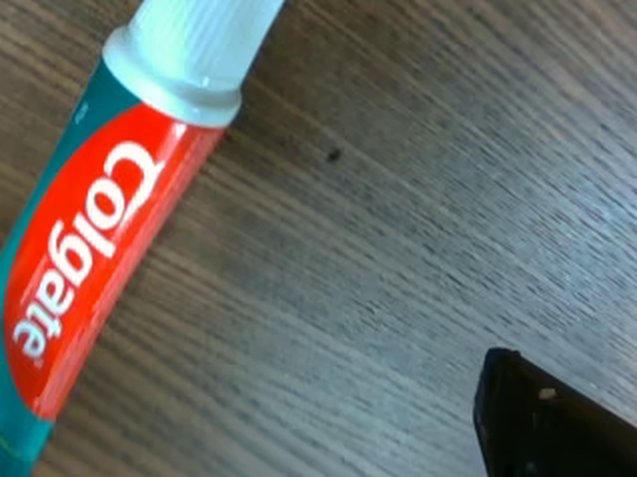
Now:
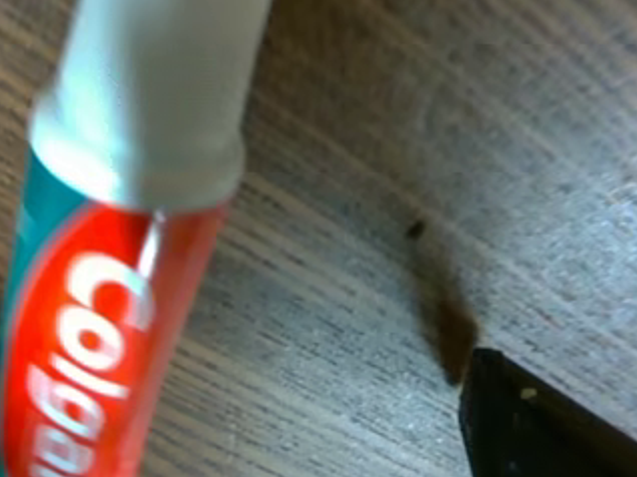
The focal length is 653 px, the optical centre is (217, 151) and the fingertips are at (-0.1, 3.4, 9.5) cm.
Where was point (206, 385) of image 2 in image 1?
[181, 287]
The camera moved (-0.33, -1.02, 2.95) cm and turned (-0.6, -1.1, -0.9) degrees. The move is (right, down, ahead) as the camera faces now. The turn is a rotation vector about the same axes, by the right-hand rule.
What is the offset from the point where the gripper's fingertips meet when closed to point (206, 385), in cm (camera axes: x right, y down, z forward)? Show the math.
In image 1: (181, 287)
Lens distortion: small
Corrected for the turn = (181, 287) rotated by (0.6, 1.1, 0.9) degrees = (192, 279)
Parallax in y = 279 - 385 = -106 px
Pixels from centre = 279 - 151 = 128 px
Depth = (focal length * move down - pixels from centre * move ahead) / parallax = (653 * (-1.02) - 128 * 2.95) / (-106) = (-666.06 - 377.6) / (-106) = -1043.66 / (-106) = 9.8 cm
Right of the camera = (x - centre x) * depth / focal length = (206 - 217) * 9.8 / 653 = -0.2 cm
Down from the camera = (y - centre y) * depth / focal length = (385 - 151) * 9.8 / 653 = 3.5 cm
From the fingertips = (right, down, depth) - fingertips = (-0.2, 3.5, 9.8) - (-0.1, 3.4, 9.5) = (-0.1, 0.1, 0.3) cm
Is that point where the fingertips would close? yes
